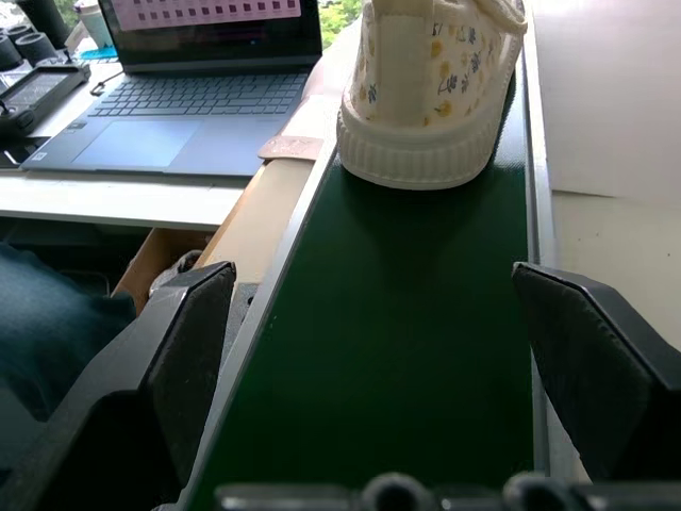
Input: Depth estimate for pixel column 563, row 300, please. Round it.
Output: The camera is separated from pixel column 563, row 300 by 8 centimeters.
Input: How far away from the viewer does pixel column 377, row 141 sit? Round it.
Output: The camera is separated from pixel column 377, row 141 by 18 centimeters.
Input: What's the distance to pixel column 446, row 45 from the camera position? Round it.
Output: Looking through the camera, pixel column 446, row 45 is about 16 centimeters away.
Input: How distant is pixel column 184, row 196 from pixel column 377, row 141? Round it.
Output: Pixel column 377, row 141 and pixel column 184, row 196 sit about 28 centimeters from each other.
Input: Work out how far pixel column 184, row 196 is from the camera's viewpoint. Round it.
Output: From the viewpoint of this photo, pixel column 184, row 196 is 41 centimeters away.
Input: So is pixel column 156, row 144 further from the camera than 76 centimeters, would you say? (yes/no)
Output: no
